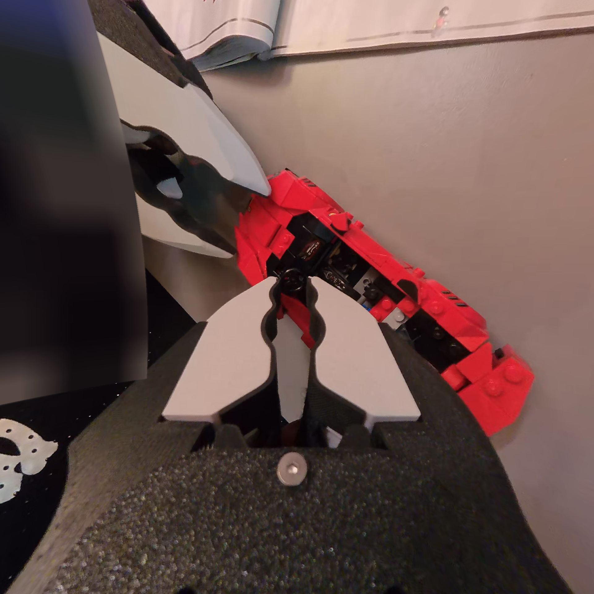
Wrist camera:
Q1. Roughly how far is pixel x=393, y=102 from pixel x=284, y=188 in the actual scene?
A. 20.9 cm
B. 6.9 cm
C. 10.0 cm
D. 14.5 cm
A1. B

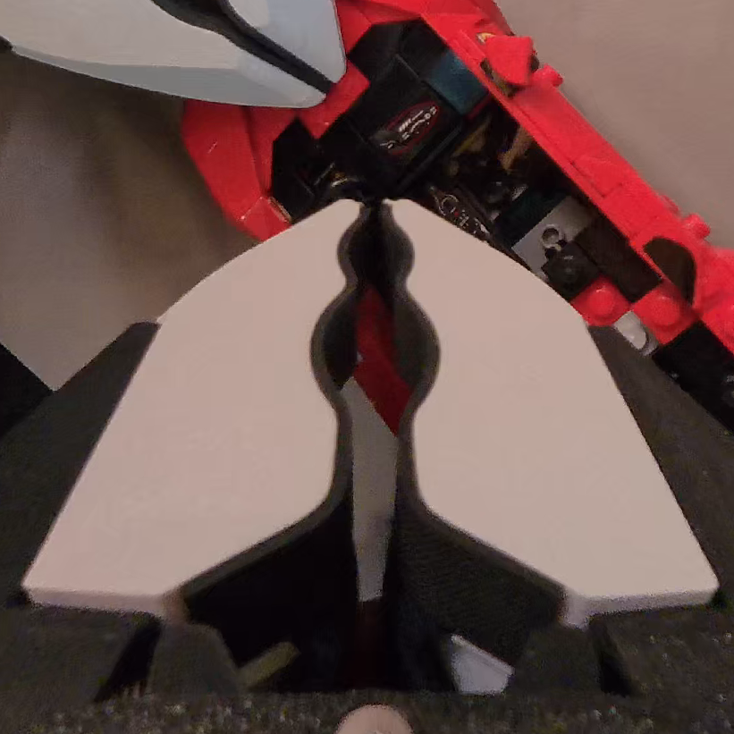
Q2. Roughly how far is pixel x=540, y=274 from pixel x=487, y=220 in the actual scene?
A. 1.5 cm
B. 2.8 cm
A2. A

